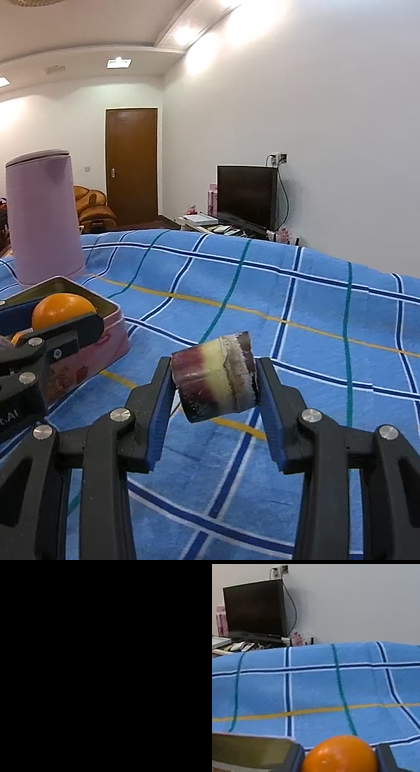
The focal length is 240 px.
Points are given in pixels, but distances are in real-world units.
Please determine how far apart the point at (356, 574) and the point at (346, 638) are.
About 0.44 m.
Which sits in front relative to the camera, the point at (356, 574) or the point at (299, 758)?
Going with the point at (299, 758).
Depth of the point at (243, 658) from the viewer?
About 0.39 m from the camera.
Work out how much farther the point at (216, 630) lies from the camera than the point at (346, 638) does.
By about 1.00 m.
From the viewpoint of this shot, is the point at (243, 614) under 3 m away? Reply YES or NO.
YES.
